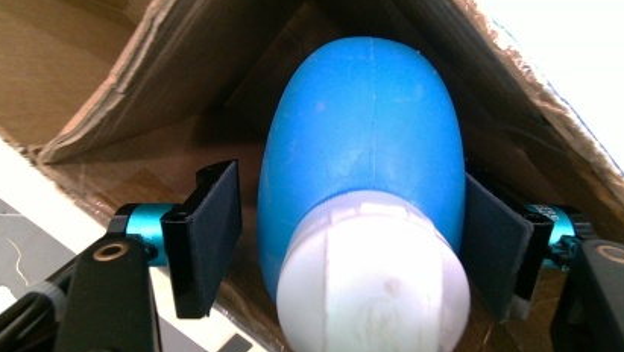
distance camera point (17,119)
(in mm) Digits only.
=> 89
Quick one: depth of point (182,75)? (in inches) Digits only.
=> 4.9
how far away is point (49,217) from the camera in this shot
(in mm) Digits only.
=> 297
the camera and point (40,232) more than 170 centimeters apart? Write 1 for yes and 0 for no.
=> 0
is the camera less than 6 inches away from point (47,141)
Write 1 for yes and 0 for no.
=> 1
